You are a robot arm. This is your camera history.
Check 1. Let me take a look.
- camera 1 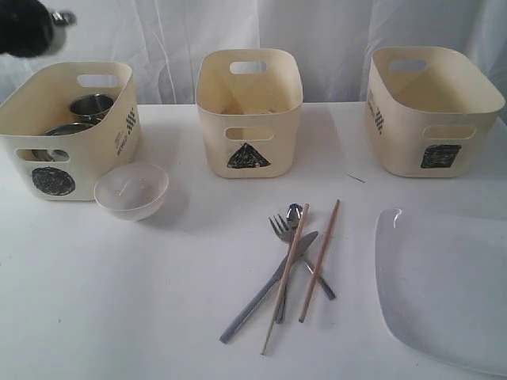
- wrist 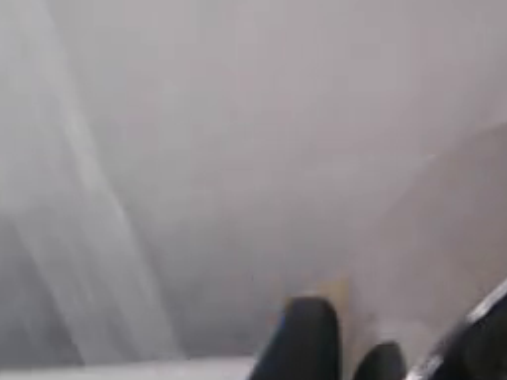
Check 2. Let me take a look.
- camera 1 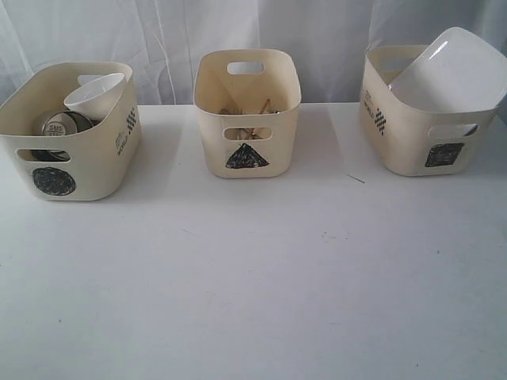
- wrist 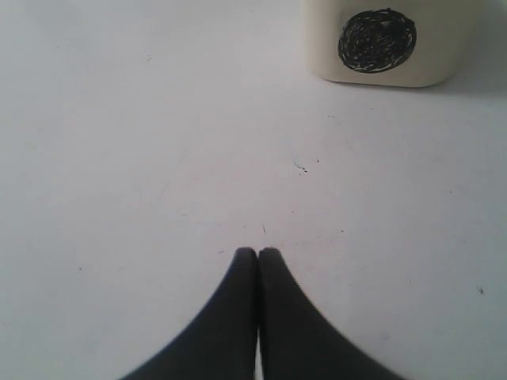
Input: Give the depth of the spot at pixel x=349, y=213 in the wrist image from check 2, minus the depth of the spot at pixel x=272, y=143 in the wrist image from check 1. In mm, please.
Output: -180 millimeters
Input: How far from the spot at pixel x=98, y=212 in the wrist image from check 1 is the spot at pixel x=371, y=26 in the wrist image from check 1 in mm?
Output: about 184 millimeters
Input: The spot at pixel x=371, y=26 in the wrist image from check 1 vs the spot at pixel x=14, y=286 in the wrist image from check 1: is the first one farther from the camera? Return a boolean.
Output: false
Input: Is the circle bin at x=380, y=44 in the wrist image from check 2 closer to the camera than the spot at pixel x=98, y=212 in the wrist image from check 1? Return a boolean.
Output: true
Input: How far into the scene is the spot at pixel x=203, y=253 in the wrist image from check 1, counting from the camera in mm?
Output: about 534 millimeters
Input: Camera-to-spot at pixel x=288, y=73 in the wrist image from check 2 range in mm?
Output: about 441 millimeters
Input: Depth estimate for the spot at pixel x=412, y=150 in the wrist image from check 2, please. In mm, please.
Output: about 350 millimeters
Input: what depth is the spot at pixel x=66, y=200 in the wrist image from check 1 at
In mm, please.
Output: about 523 millimeters
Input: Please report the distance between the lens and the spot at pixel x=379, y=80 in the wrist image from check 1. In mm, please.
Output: about 448 millimeters
